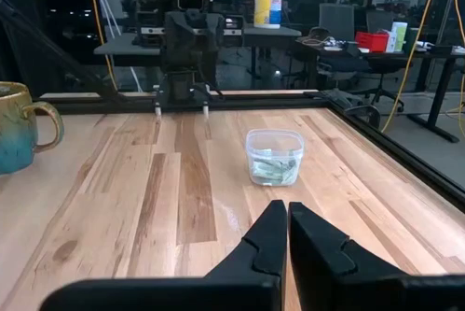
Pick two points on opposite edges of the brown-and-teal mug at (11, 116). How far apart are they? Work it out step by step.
True span ≈ 12.8 cm
Edge pixels: (11, 82), (11, 173)
Apparent span = 173 − 82 = 91 px
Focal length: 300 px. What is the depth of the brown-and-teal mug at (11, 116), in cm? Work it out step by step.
Distance = focal length × true span ÷ apparent span = 300 × 12.8 ÷ 91 = 42.2 cm
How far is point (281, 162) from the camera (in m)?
0.408
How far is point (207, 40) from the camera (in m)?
0.494
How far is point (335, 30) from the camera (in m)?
2.704
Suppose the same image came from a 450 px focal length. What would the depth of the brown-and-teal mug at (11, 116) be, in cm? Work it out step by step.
Distance = focal length × true span ÷ apparent span = 450 × 12.8 ÷ 91 = 63.3 cm
